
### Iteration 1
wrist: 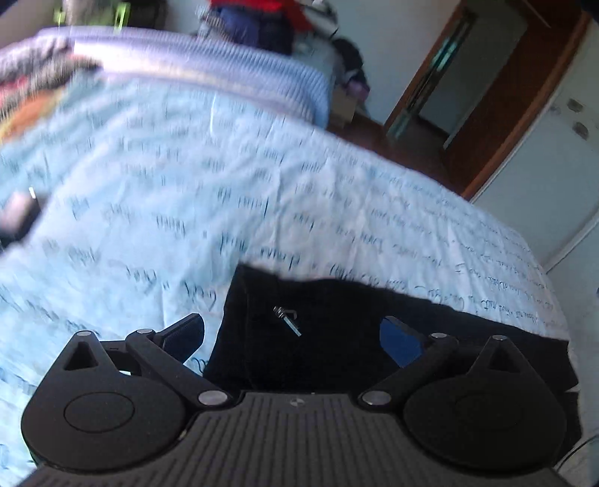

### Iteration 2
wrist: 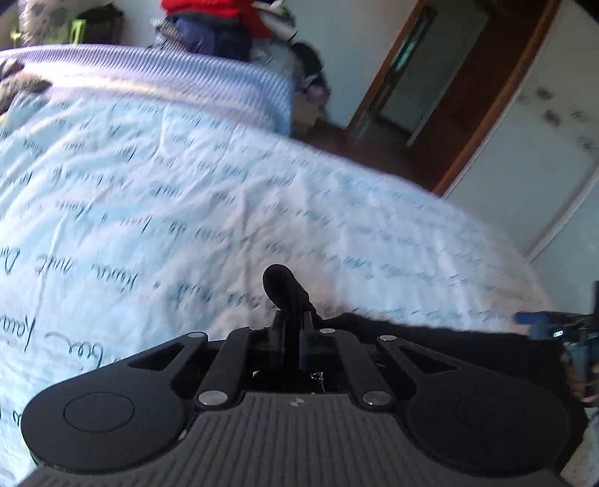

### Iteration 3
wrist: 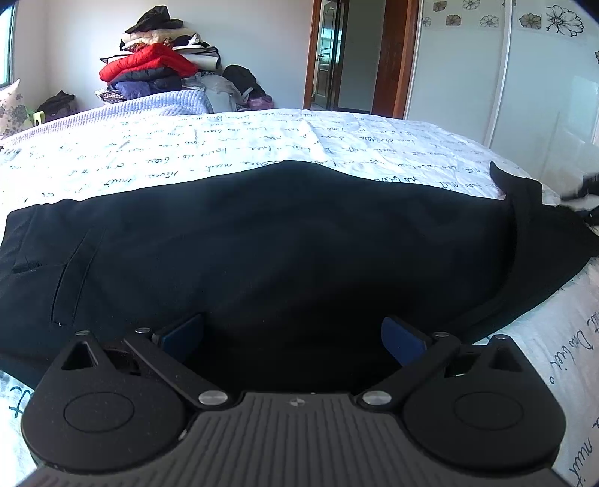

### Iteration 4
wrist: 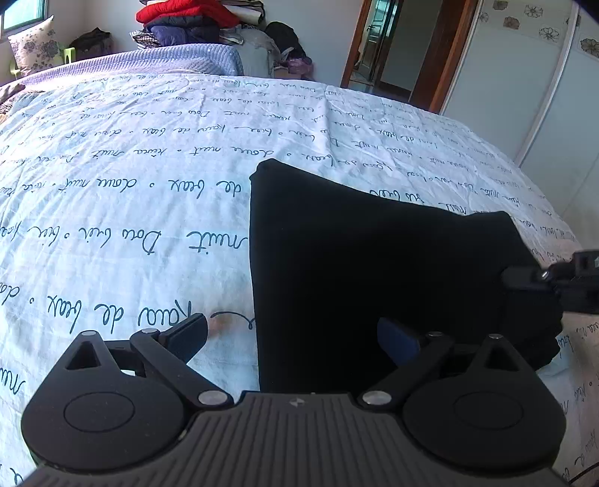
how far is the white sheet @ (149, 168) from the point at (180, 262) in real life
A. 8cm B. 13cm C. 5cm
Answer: B.
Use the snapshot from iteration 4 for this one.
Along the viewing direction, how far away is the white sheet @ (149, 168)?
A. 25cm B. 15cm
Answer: A.
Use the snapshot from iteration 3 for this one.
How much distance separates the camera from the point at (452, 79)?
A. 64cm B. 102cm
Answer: B.
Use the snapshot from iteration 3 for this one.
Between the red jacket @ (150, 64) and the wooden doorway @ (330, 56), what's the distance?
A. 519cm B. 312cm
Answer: B.
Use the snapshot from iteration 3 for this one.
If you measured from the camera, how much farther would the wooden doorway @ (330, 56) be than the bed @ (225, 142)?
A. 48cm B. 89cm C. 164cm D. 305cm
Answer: D.
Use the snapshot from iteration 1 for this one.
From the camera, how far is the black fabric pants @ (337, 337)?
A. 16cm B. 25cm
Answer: B.
